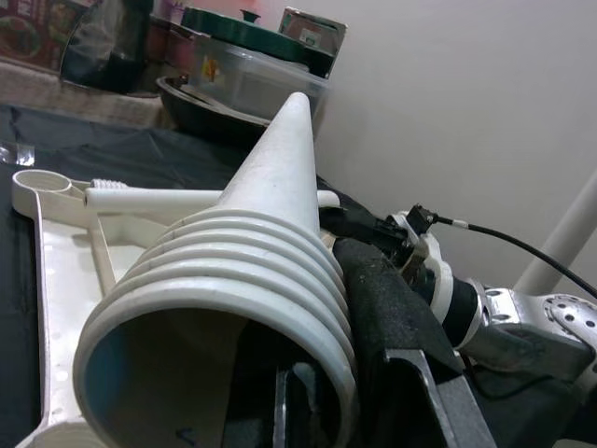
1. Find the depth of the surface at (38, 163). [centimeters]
50.6
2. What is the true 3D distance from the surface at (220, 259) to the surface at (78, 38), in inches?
43.7
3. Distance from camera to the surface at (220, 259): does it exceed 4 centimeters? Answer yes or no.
yes
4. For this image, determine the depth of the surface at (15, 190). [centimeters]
38.5
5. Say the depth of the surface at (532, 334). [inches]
11.4
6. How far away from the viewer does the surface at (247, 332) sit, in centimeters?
6.3
